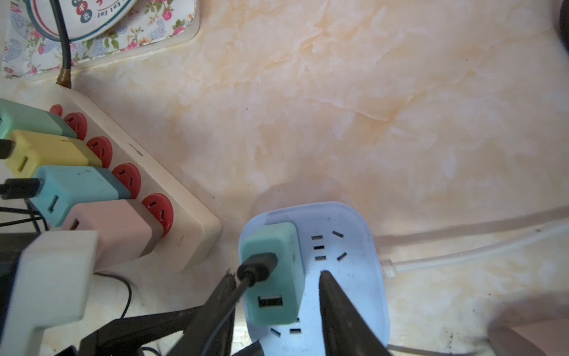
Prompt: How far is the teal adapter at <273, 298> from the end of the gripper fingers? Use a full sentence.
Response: The teal adapter at <273, 298> lies roughly 0.009 m from the fingertips.

